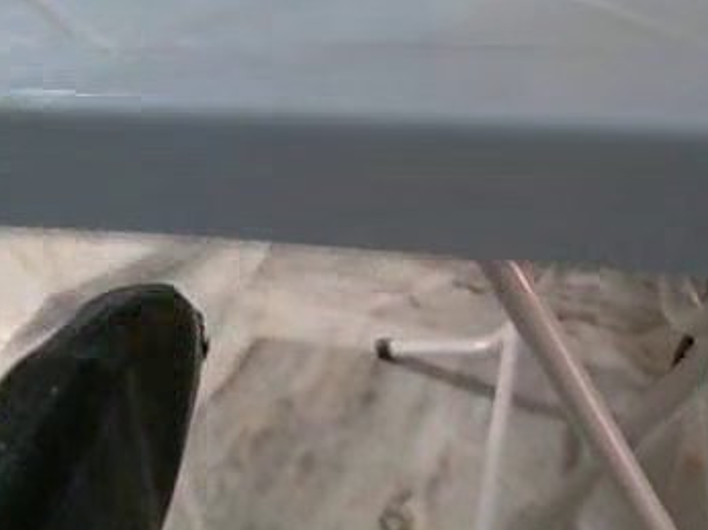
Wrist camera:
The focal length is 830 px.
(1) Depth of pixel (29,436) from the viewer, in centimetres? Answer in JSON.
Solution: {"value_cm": 7}
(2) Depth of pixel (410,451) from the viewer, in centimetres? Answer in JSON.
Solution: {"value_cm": 104}
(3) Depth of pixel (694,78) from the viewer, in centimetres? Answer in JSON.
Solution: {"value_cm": 17}
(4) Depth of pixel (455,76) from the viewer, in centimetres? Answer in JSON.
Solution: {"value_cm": 19}
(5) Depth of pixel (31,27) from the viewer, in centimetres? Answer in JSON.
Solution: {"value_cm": 25}
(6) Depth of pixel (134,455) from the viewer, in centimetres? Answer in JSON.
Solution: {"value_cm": 8}
